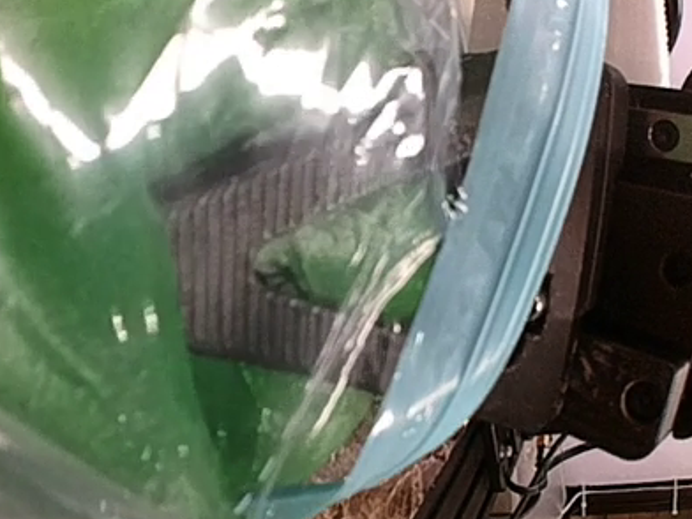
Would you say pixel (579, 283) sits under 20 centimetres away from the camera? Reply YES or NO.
YES
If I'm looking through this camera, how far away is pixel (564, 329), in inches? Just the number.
3.8
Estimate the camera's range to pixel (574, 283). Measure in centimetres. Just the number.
9.5
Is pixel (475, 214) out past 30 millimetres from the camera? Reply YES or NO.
YES
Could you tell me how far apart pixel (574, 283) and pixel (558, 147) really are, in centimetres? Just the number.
3.6
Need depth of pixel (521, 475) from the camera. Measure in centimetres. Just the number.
49.9
